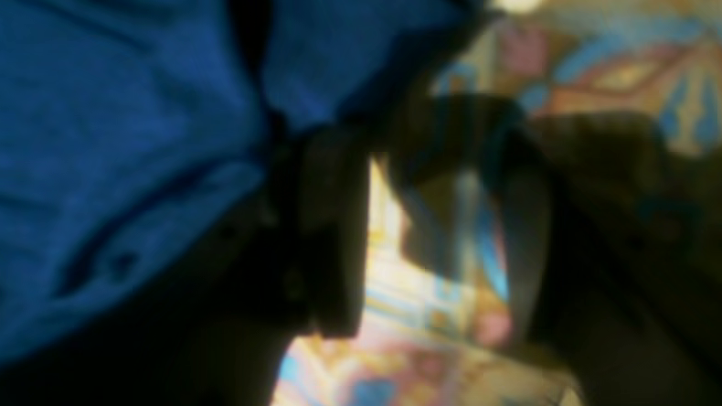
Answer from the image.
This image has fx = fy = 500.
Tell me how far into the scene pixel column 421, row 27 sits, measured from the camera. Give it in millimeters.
105 millimeters
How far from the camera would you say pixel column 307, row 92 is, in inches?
4.8 inches
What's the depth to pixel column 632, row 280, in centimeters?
6.5 centimeters
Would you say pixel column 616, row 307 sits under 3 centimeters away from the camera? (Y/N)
N
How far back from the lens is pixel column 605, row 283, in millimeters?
70 millimeters
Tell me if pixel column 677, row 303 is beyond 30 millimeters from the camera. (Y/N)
Y
